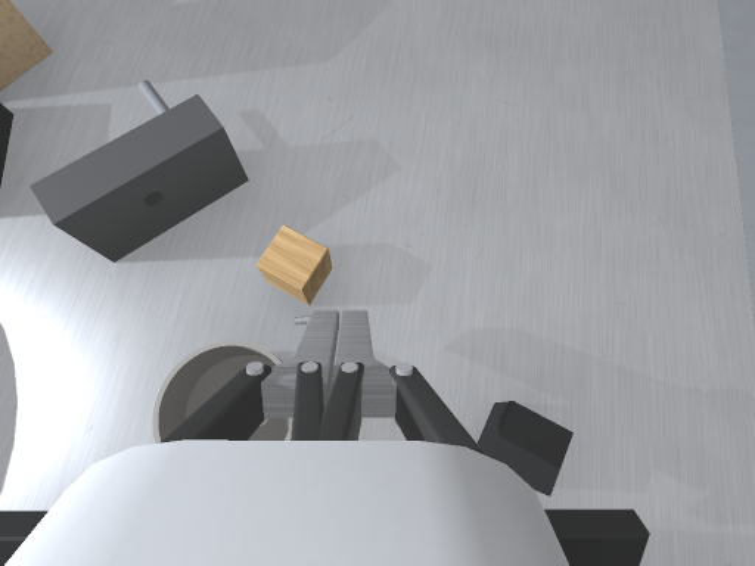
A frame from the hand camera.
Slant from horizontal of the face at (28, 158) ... 0°
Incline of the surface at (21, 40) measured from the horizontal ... 90°
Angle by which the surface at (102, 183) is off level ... 0°
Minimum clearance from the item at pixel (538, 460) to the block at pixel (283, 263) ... 9 centimeters
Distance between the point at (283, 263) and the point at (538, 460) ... 12 centimeters
